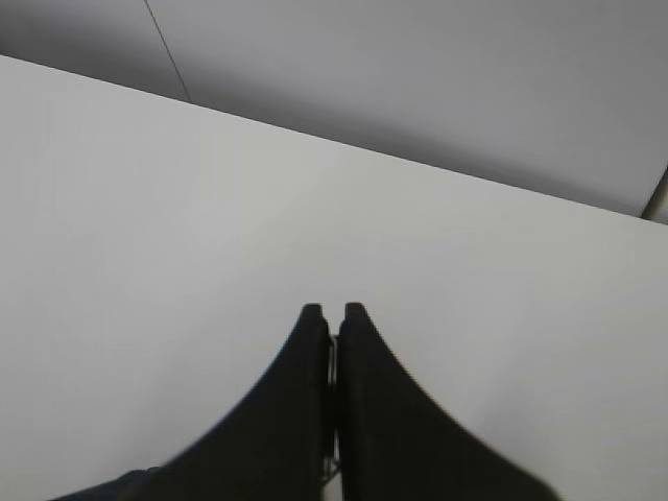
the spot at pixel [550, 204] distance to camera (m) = 0.327
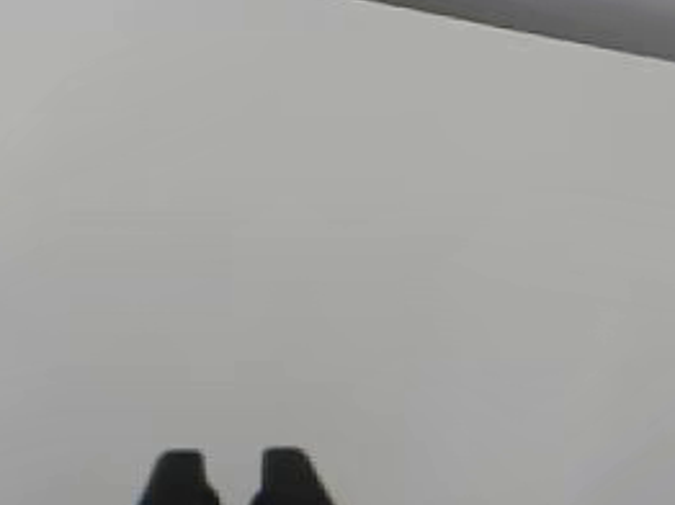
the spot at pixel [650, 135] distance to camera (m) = 0.315
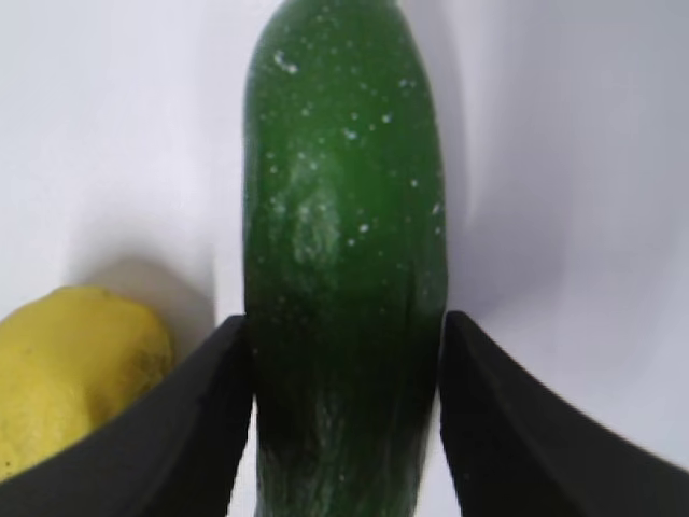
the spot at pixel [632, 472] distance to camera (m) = 0.063
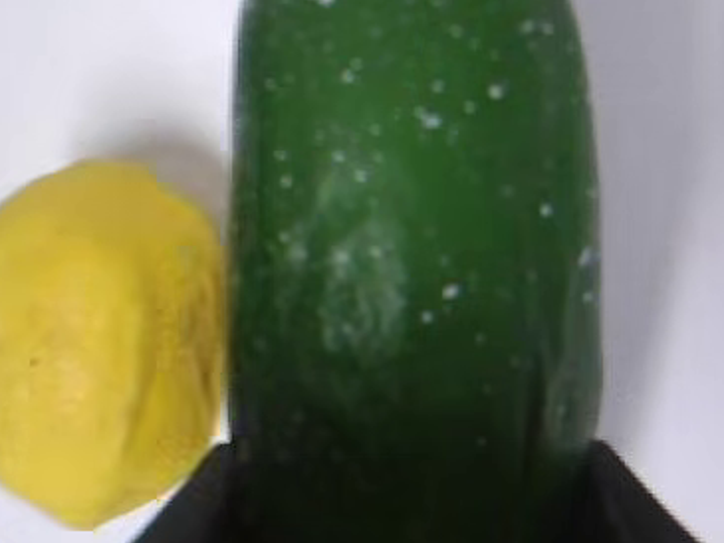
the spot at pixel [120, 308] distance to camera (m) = 0.164
